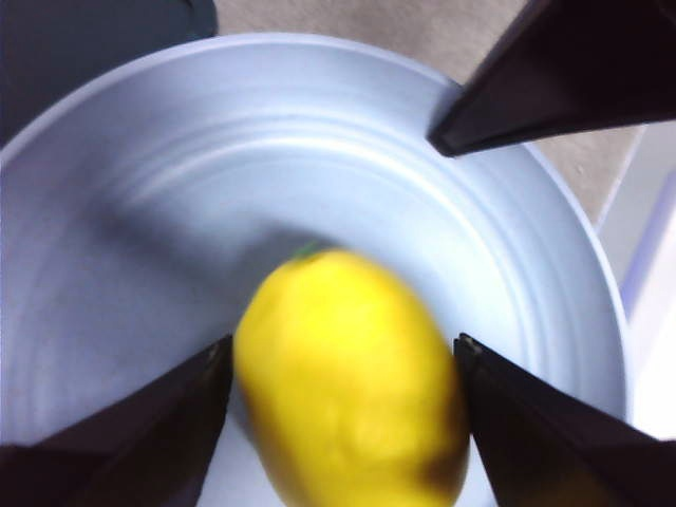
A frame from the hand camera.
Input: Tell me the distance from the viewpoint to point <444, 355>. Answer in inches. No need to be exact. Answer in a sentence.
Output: The range from the camera to point <444, 355> is 5 in.
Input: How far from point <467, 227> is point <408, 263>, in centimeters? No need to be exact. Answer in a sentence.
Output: A string stretched from point <408, 263> to point <467, 227> would measure 3 cm.
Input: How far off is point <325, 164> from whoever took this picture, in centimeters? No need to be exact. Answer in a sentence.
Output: The distance between the lens and point <325, 164> is 19 cm.
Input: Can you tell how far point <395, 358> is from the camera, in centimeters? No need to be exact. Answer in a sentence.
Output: Point <395, 358> sits 11 cm from the camera.
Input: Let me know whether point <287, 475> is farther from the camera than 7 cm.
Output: yes
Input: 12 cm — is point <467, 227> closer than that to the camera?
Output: no
